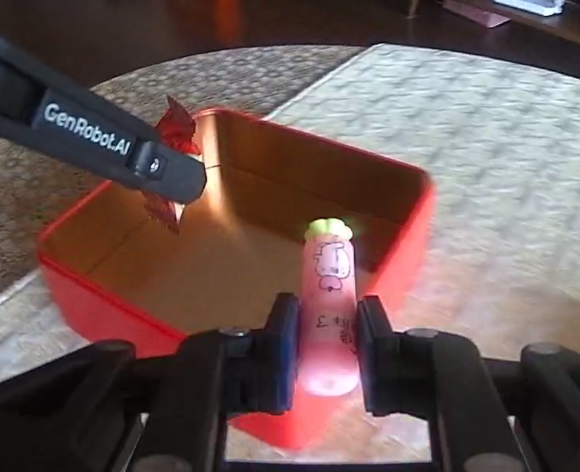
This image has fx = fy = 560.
Is the spot at pixel (429, 147) nearer to the camera than the spot at pixel (277, 21), or the other way round? Reply in plain English.
The spot at pixel (429, 147), by the look of it.
Give me the range from the camera to the spot at pixel (196, 14). Reply in plain English.
It's 200.5 centimetres away.
Tell me the distance between the camera and the spot at pixel (249, 42). Reply in plain English.
The camera is 180.5 centimetres from the spot at pixel (249, 42).
Camera-to-spot at pixel (120, 235) range? Reply in plain English.
Close to 38.1 centimetres.
What's the z-distance of the spot at pixel (252, 81) from the camera? Reply in plain English.
58.6 centimetres, roughly.
